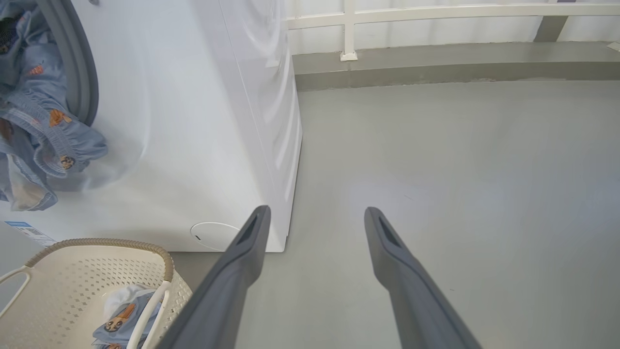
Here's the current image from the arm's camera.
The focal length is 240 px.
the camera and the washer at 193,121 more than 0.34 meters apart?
No.

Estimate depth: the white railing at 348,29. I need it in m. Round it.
0.86 meters.

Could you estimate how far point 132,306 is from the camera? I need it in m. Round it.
0.36 meters.

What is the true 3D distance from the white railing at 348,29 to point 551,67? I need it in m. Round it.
0.77 meters.

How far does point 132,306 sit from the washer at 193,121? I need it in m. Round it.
0.32 meters.

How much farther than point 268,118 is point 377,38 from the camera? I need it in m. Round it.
0.64 meters.

